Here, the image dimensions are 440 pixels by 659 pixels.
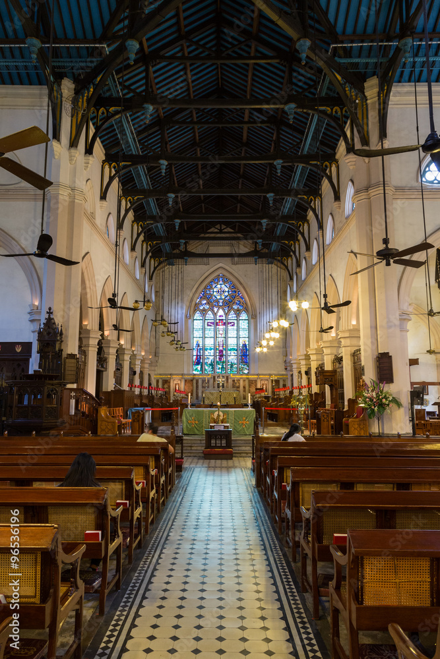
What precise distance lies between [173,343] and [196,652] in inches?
774

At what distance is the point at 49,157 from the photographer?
1167 cm

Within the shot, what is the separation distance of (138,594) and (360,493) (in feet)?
6.81

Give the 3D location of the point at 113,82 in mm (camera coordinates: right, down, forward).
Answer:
(-2878, -6671, 12023)

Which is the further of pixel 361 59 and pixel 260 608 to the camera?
pixel 361 59

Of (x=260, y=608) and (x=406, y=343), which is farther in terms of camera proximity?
(x=406, y=343)

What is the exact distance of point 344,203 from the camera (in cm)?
1434

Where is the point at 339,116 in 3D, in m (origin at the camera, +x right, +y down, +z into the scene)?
(3.48, -6.22, 13.02)

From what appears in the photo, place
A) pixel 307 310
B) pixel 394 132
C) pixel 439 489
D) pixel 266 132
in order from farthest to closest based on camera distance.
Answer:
pixel 307 310 → pixel 266 132 → pixel 394 132 → pixel 439 489

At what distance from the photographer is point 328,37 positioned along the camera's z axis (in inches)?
403

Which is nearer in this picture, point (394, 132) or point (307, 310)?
point (394, 132)

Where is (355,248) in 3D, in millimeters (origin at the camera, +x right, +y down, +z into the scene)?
(3712, -2208, 12195)

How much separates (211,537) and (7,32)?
1141cm

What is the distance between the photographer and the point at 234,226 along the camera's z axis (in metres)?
27.3

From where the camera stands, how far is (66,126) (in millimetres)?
11500

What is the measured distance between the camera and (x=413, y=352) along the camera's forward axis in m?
19.1

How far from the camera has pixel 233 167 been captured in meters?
20.3

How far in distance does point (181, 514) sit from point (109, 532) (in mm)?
3201

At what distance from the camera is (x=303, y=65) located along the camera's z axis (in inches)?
451

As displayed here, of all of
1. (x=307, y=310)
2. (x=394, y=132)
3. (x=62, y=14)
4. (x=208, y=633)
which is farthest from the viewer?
(x=307, y=310)

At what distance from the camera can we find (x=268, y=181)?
17875mm

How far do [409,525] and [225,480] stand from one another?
6026mm

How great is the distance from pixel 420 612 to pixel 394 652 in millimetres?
530
